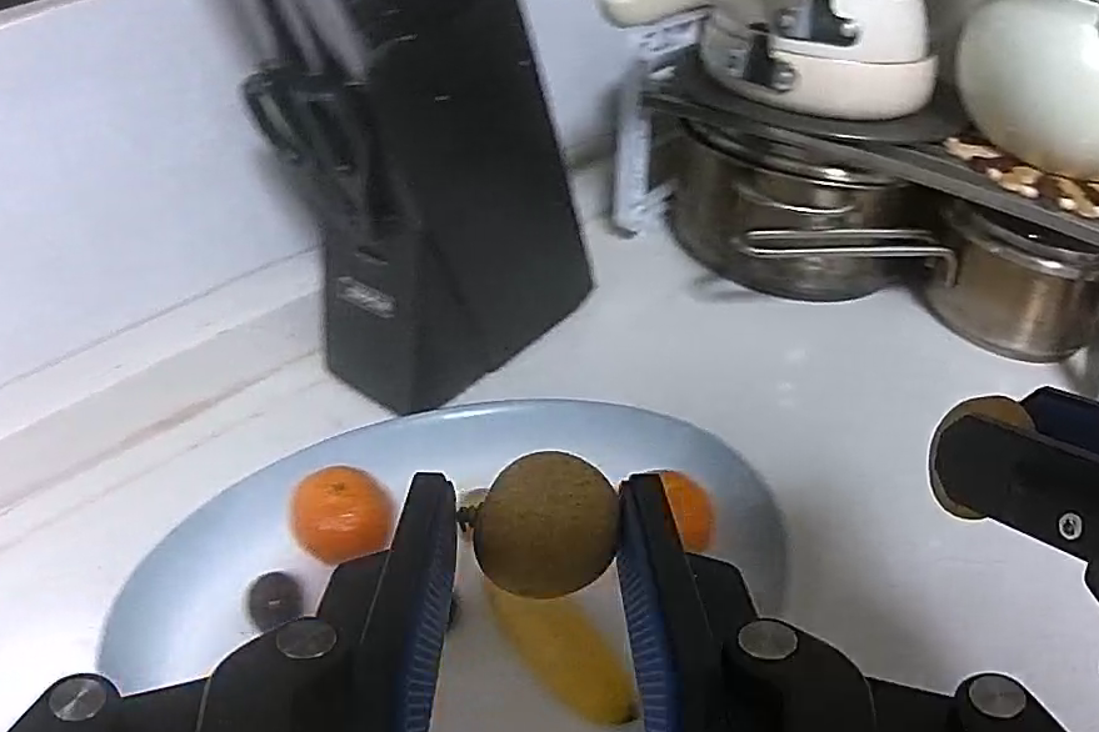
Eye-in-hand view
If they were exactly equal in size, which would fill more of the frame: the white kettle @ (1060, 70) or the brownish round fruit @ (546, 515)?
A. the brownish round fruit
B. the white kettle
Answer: A
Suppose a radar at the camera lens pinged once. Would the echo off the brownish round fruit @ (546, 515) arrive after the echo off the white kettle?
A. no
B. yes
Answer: A
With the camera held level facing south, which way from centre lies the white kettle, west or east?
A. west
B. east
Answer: A
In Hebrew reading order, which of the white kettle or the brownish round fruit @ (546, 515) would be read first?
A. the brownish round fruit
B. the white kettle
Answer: B
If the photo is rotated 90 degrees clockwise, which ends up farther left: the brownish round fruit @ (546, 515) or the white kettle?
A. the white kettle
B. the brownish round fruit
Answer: B
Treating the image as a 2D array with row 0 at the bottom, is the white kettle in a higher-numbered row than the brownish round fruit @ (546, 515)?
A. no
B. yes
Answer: B
